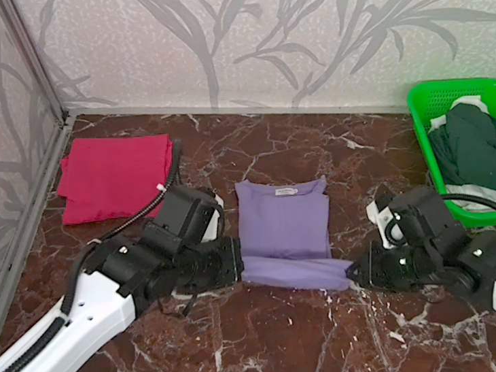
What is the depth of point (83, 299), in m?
0.500
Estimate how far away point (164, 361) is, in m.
0.858
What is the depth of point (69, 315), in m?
0.486
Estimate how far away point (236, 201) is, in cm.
104.7
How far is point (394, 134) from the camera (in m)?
1.203
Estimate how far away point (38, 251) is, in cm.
99.8
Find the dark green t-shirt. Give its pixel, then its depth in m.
(472, 142), 1.024 m
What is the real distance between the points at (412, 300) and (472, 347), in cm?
12.4
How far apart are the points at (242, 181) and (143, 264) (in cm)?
57.2
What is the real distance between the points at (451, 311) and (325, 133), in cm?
48.8
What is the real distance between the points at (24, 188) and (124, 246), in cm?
70.6
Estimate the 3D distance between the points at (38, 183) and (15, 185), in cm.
7.3
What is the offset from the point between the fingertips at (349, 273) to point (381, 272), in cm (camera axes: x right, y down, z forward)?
3.2, -2.3, -9.6
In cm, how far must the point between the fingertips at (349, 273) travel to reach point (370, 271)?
10.9
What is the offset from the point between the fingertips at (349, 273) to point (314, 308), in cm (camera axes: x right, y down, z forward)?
-4.7, 9.1, 11.1
